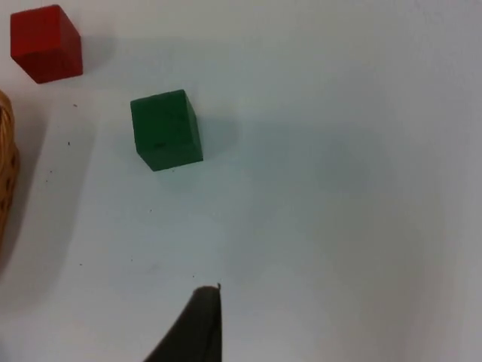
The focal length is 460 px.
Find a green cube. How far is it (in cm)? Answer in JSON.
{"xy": [166, 132], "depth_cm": 38.5}
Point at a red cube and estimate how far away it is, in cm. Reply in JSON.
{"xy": [46, 45], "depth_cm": 42.6}
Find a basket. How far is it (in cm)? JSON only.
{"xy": [12, 152], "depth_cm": 41.7}
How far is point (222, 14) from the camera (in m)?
0.477
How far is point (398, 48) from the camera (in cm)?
44.4
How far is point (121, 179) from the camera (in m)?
0.432
